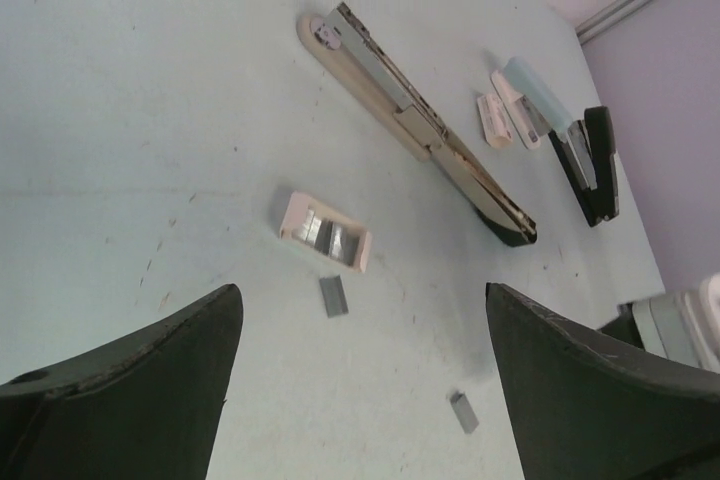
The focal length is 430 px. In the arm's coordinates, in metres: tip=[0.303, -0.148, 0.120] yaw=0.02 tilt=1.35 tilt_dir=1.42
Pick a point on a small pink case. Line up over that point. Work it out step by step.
Small pink case: pixel (325, 232)
Where the gripper would land: (235, 341)
Offset right in the image ≈ 0.050 m
Offset up in the image ≈ 0.076 m
Image right, in the arm's axes = (cos(yaw), sin(yaw)) = (cos(0.02), sin(0.02)) = (1.000, 0.020)
Image up, in the arm's axes = (-sin(yaw), cos(yaw)) = (-0.020, 1.000)
Move = offset right × image right + offset up × image up = 0.050 × (1.000, 0.020) + 0.076 × (-0.020, 1.000) = (0.048, 0.077) m
New position = tip + move = (0.303, -0.148) + (0.048, 0.077) = (0.351, -0.071) m
Length of the move = √(0.048² + 0.077²) = 0.091 m
Already lined up (within 0.02 m)? 0.091 ≥ 0.02, so no
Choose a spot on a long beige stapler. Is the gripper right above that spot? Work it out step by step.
Long beige stapler: pixel (422, 120)
Where the gripper would land: (235, 341)
Offset right in the image ≈ 0.126 m
Offset up in the image ≈ 0.191 m
Image right, in the arm's axes = (cos(yaw), sin(yaw)) = (cos(0.02), sin(0.02)) = (1.000, 0.020)
Image up, in the arm's axes = (-sin(yaw), cos(yaw)) = (-0.020, 1.000)
Move = offset right × image right + offset up × image up = 0.126 × (1.000, 0.020) + 0.191 × (-0.020, 1.000) = (0.122, 0.194) m
New position = tip + move = (0.303, -0.148) + (0.122, 0.194) = (0.425, 0.046) m
Length of the move = √(0.122² + 0.194²) = 0.229 m
Lined up (within 0.02 m)? 0.229 ≥ 0.02, so no
